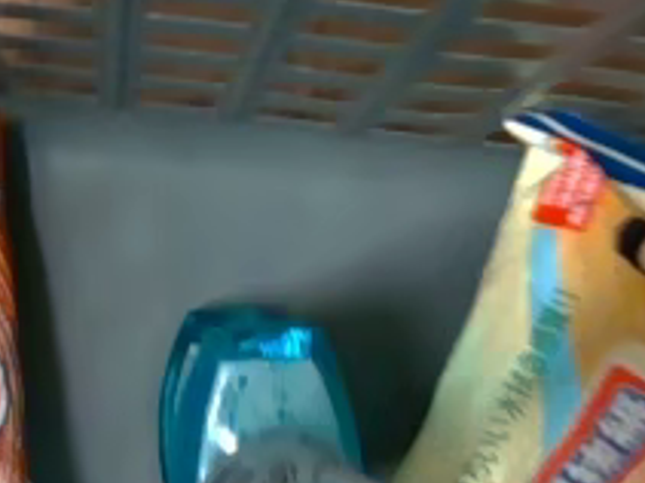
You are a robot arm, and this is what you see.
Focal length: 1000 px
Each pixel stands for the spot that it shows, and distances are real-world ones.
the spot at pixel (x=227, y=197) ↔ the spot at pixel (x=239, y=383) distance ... 9.3 centimeters
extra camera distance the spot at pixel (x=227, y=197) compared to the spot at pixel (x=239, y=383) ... 7.9 centimeters
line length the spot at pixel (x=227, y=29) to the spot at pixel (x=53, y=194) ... 10.1 centimeters
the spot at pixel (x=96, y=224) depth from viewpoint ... 31.2 centimeters
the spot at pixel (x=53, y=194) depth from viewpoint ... 30.9 centimeters
